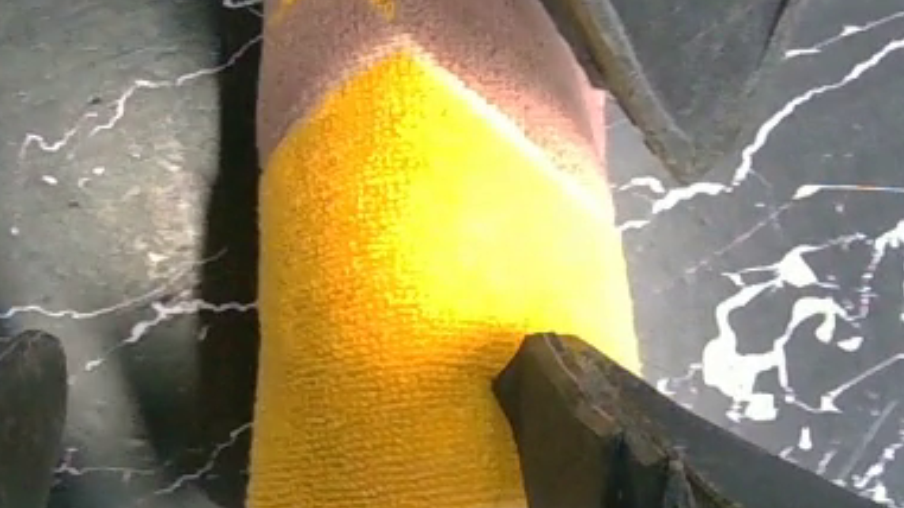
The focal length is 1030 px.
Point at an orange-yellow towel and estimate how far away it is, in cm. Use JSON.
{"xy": [418, 224], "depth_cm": 14.6}
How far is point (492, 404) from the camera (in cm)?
14.4
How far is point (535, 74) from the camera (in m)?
0.154
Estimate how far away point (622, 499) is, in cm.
9.8
